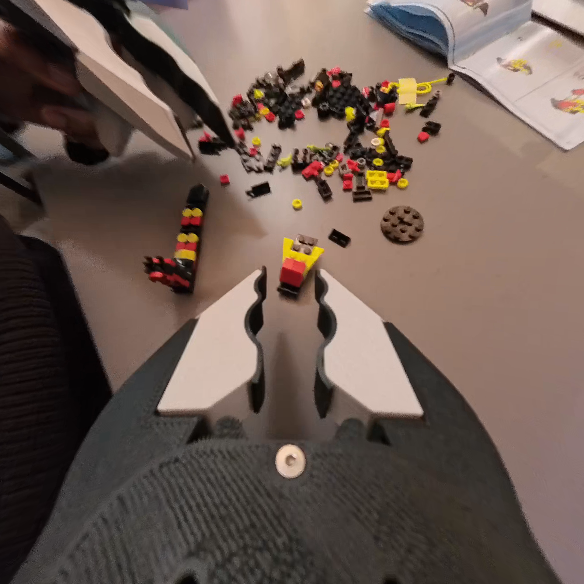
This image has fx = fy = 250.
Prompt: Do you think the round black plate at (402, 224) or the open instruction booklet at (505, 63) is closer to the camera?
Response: The round black plate is nearer.

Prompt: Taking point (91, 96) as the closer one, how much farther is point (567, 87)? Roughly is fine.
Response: Around 70 millimeters deeper.

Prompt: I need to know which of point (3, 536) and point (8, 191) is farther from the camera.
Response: That would be point (8, 191).

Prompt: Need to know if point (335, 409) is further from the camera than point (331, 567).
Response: Yes

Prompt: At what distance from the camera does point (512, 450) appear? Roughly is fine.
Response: Approximately 144 millimeters.

